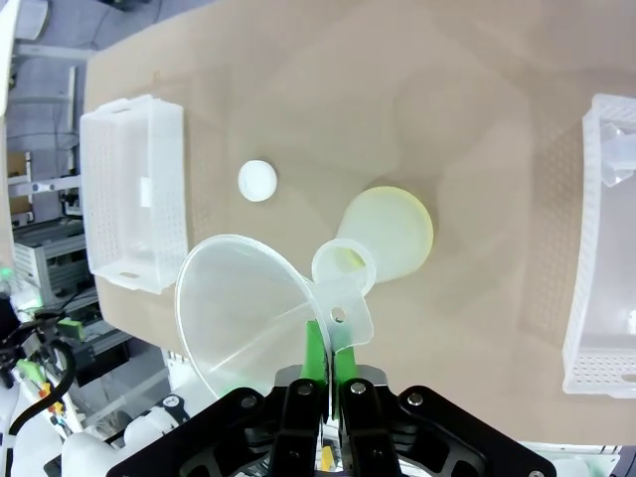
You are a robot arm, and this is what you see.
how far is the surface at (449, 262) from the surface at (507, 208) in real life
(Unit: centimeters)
8.9 cm
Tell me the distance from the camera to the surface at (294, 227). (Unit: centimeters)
46.2 cm
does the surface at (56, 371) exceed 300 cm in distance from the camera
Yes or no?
no
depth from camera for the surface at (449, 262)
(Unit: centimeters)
38.8 cm
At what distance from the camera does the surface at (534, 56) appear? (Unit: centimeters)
30.2 cm
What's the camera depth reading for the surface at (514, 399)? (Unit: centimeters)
37.9 cm
